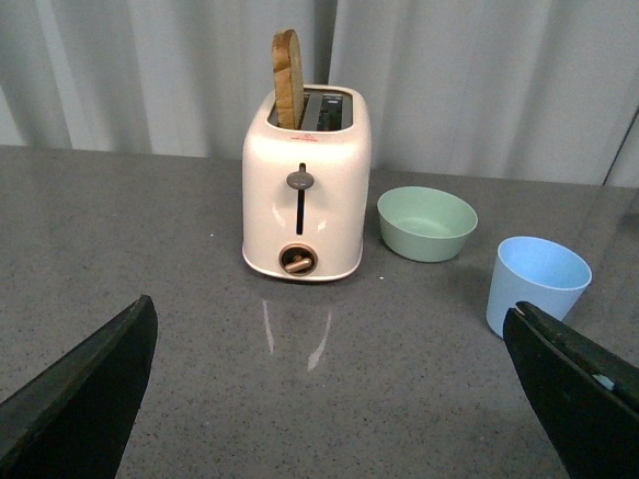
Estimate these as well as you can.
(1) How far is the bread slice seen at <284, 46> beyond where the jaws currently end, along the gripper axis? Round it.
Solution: 39 cm.
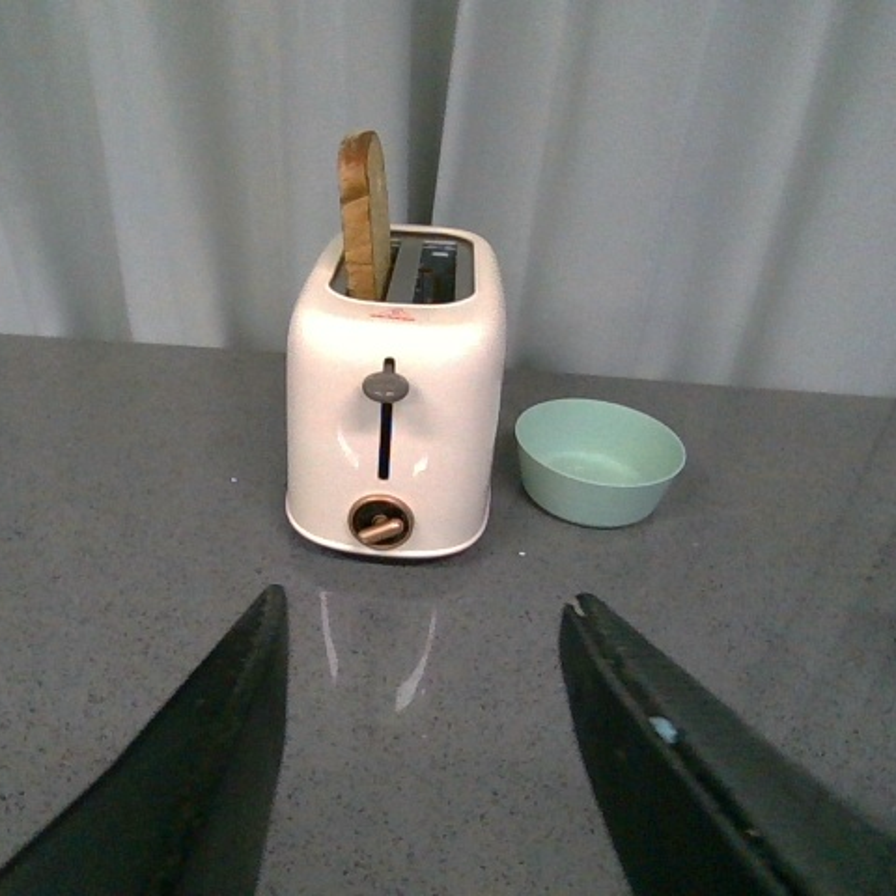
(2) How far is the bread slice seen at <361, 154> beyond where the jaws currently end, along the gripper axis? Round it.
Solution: 40 cm.
